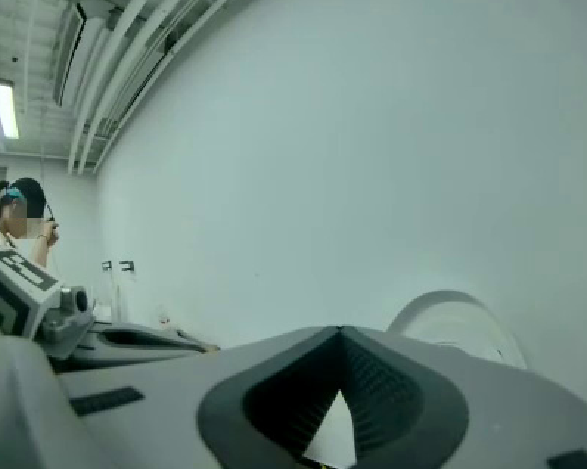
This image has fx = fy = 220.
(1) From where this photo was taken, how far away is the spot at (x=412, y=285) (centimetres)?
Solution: 55.6 cm.
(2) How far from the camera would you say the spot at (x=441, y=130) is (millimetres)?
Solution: 475 mm.
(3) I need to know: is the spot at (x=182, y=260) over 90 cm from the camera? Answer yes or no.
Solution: Yes.
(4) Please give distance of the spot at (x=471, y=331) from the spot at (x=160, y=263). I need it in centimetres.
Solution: 171.7 cm.
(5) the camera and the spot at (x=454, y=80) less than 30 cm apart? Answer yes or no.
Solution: No.
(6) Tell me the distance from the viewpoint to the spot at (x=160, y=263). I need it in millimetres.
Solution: 1487 mm.
